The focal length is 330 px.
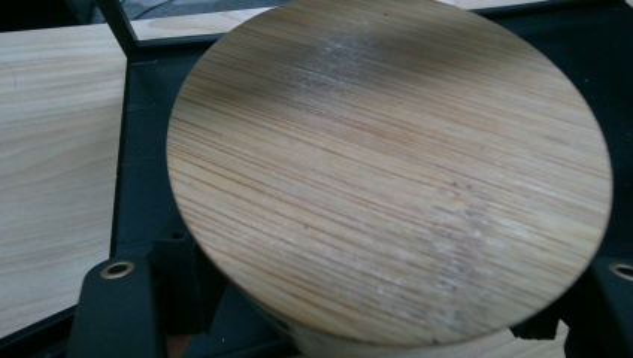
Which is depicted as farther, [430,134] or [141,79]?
[141,79]

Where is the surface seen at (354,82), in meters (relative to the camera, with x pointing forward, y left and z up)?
(0.074, -0.009, 0.022)

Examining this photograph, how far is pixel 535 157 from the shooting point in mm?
64

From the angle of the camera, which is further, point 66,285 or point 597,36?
point 597,36

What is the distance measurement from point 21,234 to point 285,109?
0.173m

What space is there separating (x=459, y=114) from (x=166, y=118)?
170 millimetres

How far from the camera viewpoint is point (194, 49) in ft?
0.724

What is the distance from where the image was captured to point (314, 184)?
0.063m

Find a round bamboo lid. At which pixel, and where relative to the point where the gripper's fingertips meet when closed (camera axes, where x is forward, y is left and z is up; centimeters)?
(387, 172), offset (-5.0, -0.4, 0.9)

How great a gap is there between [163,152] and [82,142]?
0.185 ft

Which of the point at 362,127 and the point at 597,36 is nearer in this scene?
the point at 362,127

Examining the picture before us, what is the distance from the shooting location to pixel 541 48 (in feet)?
0.775

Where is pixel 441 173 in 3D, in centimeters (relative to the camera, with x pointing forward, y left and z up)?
(6.3, -2.4, 0.1)

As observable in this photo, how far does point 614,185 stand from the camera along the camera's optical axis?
0.180 metres

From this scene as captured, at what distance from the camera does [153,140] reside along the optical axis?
7.11 inches

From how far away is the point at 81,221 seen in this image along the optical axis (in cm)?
16.6

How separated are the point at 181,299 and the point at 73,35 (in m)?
0.259

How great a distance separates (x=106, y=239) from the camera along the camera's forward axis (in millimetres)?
162
